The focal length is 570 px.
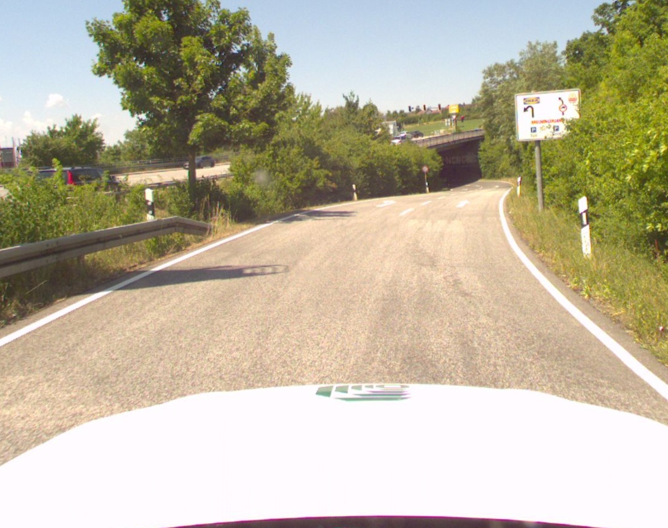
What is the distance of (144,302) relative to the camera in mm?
6676

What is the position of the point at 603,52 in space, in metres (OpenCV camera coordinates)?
(12.30, -9.44, 24.64)

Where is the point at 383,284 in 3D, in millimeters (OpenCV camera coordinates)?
(650, 232, 7534)

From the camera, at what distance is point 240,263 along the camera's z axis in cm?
919

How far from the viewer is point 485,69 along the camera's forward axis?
5139 centimetres

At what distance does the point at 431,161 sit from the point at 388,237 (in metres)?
47.2

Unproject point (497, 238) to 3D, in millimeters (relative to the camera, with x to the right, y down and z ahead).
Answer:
(3490, -553, 12169)

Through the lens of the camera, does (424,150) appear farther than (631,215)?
Yes

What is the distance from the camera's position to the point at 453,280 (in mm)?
7794

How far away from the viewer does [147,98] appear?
15.4 m

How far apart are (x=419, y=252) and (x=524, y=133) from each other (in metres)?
9.87

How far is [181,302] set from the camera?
668cm

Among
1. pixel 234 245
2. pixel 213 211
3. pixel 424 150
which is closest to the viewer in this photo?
pixel 234 245

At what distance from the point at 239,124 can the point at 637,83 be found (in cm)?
990

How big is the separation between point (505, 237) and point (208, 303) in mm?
7770

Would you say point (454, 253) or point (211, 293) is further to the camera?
point (454, 253)

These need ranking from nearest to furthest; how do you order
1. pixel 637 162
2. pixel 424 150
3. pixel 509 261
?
1. pixel 637 162
2. pixel 509 261
3. pixel 424 150

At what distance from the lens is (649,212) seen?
26.4 feet

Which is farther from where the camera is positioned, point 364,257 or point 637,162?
point 364,257

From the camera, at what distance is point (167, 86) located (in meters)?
15.5

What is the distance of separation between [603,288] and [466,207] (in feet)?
52.8

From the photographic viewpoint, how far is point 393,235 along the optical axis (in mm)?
12689

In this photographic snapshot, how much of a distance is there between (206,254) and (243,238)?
208cm
